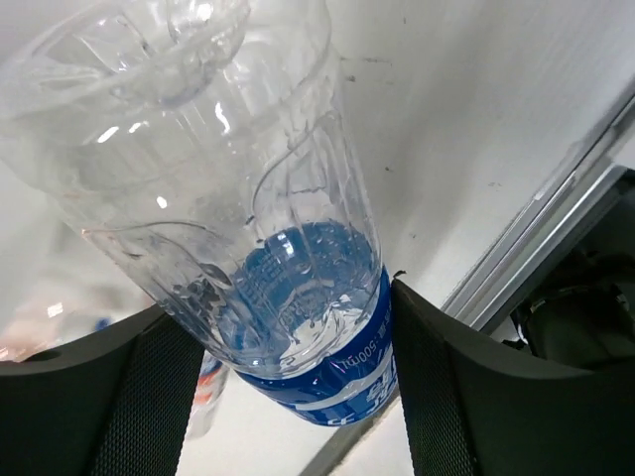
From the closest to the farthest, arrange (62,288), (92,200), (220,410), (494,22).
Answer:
(494,22) → (92,200) → (62,288) → (220,410)

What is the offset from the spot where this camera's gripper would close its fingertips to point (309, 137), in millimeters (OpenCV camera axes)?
(2, -71, 49)

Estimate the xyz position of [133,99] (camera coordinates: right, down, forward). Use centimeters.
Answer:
(-9.0, -7.0, 18.8)

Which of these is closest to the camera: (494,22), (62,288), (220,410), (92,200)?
(494,22)

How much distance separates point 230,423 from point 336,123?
372 mm

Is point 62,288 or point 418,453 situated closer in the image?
point 418,453

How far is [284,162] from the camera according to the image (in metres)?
0.196

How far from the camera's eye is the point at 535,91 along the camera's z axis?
19.0 centimetres

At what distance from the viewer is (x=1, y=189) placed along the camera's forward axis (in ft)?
0.689

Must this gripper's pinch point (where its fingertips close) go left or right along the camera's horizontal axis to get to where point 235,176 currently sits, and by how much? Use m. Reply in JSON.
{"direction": "left", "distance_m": 0.035}

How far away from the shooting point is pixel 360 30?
0.584 feet

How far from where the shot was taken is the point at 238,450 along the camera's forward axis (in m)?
0.483

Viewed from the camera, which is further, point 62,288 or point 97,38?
point 62,288

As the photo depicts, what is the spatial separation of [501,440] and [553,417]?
0.014 m

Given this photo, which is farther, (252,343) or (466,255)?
(466,255)

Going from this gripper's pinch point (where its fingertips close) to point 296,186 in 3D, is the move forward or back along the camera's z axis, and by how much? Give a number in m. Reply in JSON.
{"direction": "forward", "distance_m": 0.050}

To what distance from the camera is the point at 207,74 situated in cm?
18.1

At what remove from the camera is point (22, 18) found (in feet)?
0.602

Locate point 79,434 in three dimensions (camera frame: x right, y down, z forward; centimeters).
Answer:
(-4.1, 3.3, 6.7)

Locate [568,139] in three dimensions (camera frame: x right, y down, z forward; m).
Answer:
(0.133, -0.056, 0.204)

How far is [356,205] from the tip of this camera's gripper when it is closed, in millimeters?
89

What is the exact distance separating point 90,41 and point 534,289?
30.0cm

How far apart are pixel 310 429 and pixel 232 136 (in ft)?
1.172

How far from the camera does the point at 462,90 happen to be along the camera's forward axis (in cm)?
19.2

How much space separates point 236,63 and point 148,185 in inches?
3.01

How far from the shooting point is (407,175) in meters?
0.224

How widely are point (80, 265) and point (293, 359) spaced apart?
0.240m
